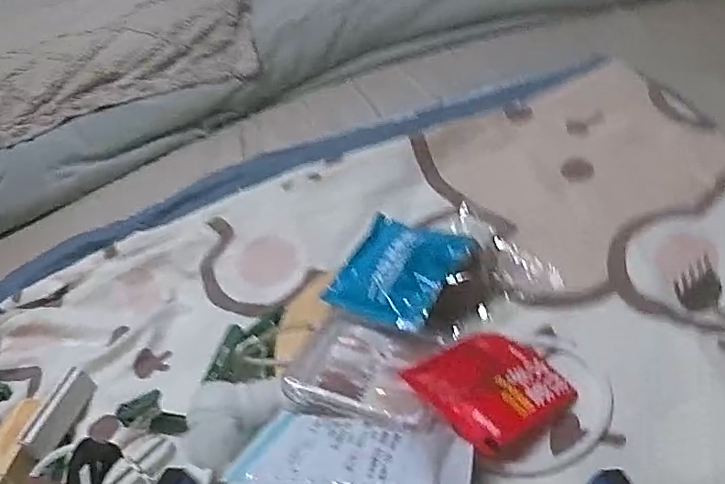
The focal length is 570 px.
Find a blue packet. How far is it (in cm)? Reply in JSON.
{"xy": [393, 276], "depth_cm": 29.7}
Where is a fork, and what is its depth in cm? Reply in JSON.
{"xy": [698, 288], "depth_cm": 27.7}
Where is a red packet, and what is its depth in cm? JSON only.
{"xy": [490, 383], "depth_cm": 25.3}
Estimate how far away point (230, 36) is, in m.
0.64
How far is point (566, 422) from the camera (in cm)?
24.7
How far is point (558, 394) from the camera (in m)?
0.25
